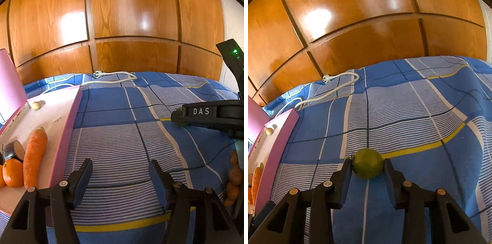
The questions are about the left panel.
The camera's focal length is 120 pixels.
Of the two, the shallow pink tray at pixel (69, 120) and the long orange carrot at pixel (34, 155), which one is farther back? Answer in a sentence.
Of the shallow pink tray at pixel (69, 120) and the long orange carrot at pixel (34, 155), the one sitting further away is the shallow pink tray.
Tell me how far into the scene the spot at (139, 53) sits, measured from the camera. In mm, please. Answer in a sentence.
Relative to the camera, the spot at (139, 53) sits at a depth of 410 mm.
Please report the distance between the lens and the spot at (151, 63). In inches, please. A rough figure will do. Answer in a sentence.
The spot at (151, 63) sits 17 in from the camera.
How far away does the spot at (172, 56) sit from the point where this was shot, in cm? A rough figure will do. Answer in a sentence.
The spot at (172, 56) has a depth from the camera of 43 cm.
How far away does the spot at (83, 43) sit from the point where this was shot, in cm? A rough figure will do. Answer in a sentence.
The range from the camera to the spot at (83, 43) is 35 cm.
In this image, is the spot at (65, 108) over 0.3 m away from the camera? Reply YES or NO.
NO
